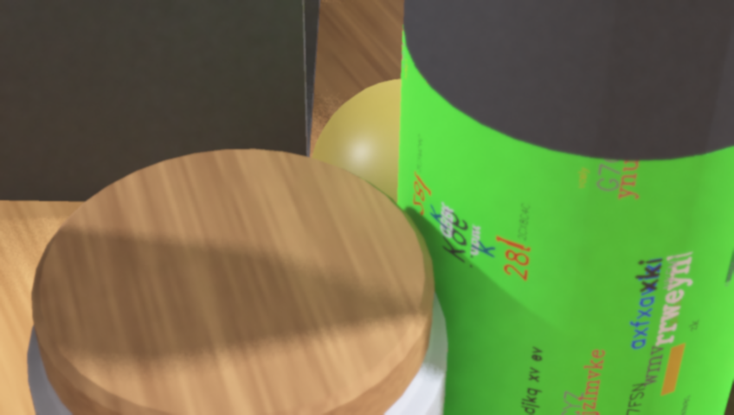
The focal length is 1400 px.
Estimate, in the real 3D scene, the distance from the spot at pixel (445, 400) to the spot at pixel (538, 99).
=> 9.9 cm.
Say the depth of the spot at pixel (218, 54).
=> 45.1 cm.
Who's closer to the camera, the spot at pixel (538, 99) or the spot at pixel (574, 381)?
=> The spot at pixel (538, 99).
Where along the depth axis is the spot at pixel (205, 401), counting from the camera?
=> 26.1 cm.
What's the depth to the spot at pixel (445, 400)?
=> 33.7 cm.
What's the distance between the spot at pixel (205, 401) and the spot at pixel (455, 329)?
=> 7.7 cm.
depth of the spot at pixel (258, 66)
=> 45.4 cm.
